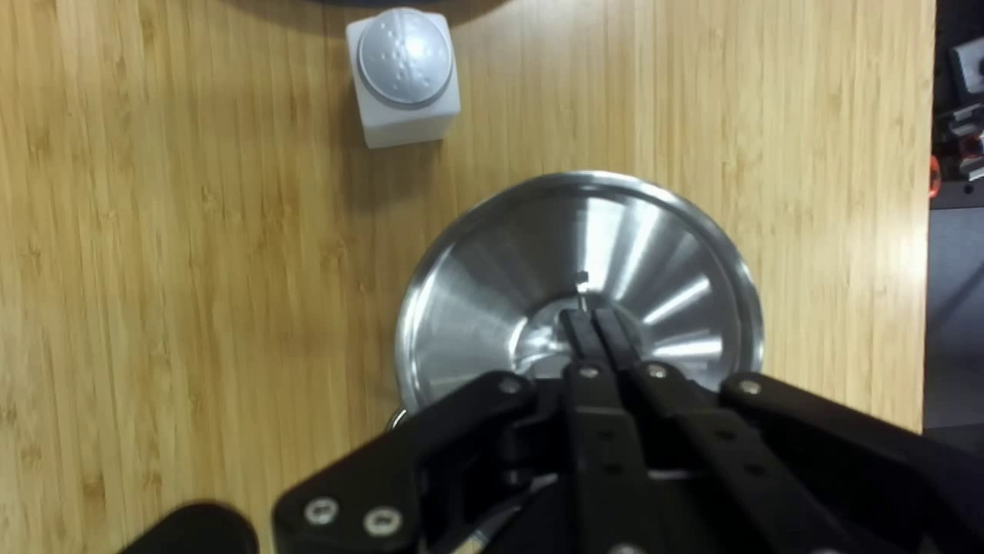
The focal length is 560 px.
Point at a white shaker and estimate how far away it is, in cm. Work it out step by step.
Pixel: (401, 52)
Opposite edges: (354, 84), (455, 67)
Size in pixels = √((455 - 354)² + (84 - 67)²) = 102 px
True size ≈ 3.4 cm
Depth = focal length × true size / size in pixels = 560 × 3.4 / 102 = 18.7 cm
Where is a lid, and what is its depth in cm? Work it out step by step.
Pixel: (589, 231)
Opposite edges: (404, 298), (749, 273)
Size in pixels = √((749 - 404)² + (298 - 273)²) = 346 px
True size ≈ 10.9 cm
Depth = focal length × true size / size in pixels = 560 × 10.9 / 346 = 17.6 cm
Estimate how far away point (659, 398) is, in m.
0.12
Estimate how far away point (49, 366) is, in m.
0.24
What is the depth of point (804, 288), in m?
0.28
